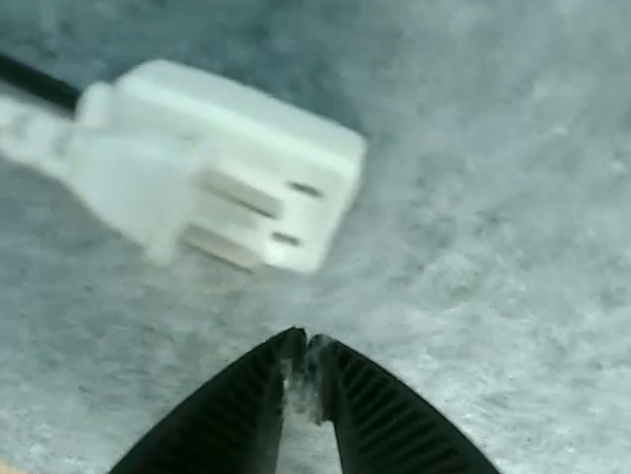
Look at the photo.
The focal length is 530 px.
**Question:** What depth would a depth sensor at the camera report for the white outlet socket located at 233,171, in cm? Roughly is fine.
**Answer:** The white outlet socket located at 233,171 sits about 11 cm away.

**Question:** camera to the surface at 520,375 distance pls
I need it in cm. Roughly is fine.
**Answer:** Roughly 15 cm.

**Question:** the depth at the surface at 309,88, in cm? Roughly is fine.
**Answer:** The surface at 309,88 sits about 11 cm away.

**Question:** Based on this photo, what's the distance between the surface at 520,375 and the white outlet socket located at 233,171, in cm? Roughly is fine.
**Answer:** Around 10 cm, point to point.

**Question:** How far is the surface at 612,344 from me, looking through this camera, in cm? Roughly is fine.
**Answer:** Estimated at 14 cm.

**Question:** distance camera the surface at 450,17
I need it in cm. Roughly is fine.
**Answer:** About 10 cm.

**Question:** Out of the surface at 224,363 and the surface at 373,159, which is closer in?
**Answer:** That's the surface at 373,159.

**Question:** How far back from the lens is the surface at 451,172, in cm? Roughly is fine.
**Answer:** I'd estimate 12 cm.

